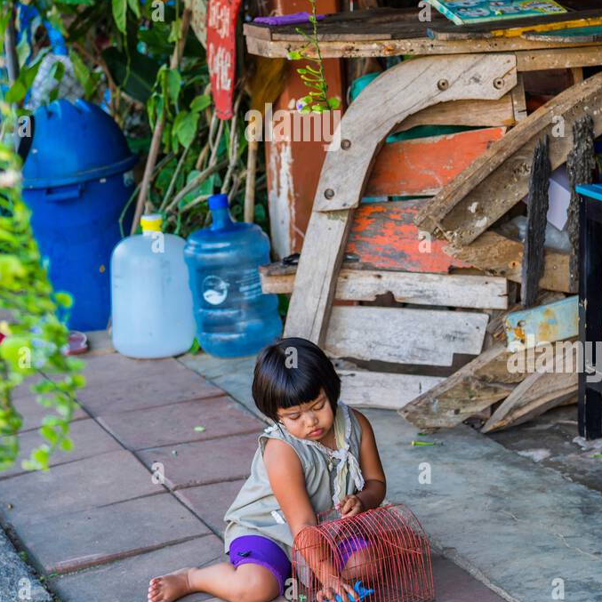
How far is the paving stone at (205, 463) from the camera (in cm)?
430.9
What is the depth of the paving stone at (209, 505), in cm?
400.6
